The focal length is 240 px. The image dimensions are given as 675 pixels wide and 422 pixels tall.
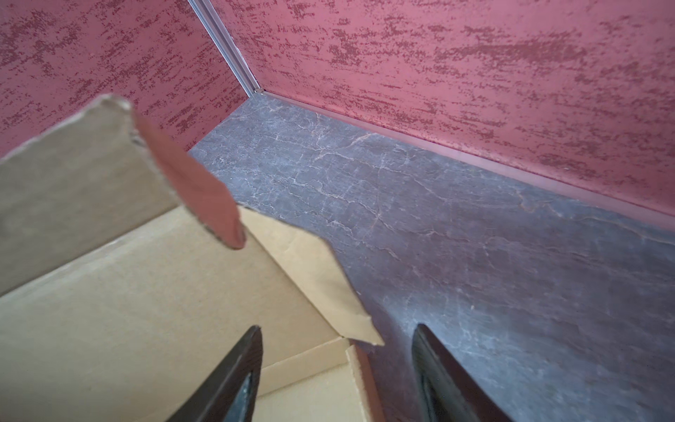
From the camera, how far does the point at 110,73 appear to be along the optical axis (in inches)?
20.45

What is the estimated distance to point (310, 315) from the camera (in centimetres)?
18.3

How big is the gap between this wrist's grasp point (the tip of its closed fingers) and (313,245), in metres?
0.040

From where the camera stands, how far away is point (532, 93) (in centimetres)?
23.2

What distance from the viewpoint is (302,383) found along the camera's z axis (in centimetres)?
23.8

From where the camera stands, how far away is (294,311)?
17.7 centimetres

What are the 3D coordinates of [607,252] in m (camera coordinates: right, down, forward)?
(0.248, 0.040, 0.214)

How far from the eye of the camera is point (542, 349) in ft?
0.640

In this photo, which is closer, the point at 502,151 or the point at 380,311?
the point at 380,311

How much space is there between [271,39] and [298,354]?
538 millimetres

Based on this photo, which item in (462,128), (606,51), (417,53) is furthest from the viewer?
(462,128)

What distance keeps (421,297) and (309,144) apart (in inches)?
12.64

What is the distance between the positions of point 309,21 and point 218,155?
0.338 metres

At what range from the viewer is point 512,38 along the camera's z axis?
0.697 ft

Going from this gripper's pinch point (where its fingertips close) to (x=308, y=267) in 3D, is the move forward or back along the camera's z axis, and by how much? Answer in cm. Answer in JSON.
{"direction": "forward", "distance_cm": 4.3}

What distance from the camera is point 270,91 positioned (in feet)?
2.275

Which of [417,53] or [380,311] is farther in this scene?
[417,53]

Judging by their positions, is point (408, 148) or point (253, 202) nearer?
point (408, 148)

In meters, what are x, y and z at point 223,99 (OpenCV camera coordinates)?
(-0.321, -0.288, 0.692)

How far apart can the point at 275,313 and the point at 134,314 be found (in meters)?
0.088

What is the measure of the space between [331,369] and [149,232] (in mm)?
203

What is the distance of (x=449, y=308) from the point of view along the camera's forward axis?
9.16 inches

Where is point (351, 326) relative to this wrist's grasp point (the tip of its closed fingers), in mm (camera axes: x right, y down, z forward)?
(14, 33, 79)

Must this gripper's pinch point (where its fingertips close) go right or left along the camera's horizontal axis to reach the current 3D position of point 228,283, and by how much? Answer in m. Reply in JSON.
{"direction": "left", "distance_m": 0.066}

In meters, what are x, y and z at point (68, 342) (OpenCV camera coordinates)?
(-0.175, 0.085, 0.156)

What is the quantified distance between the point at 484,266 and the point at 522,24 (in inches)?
8.13

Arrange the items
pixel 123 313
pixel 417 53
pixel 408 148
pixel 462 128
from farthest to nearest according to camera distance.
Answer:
1. pixel 408 148
2. pixel 462 128
3. pixel 417 53
4. pixel 123 313
